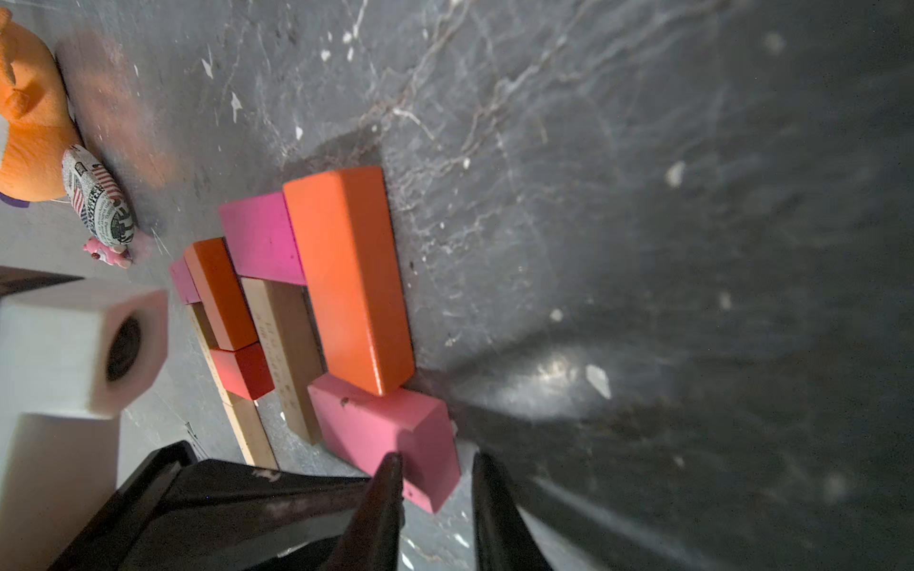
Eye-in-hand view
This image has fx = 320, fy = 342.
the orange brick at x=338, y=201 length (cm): 6.0
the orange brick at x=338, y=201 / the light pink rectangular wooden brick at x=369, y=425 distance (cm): 6.7
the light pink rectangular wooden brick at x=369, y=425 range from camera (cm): 10.5
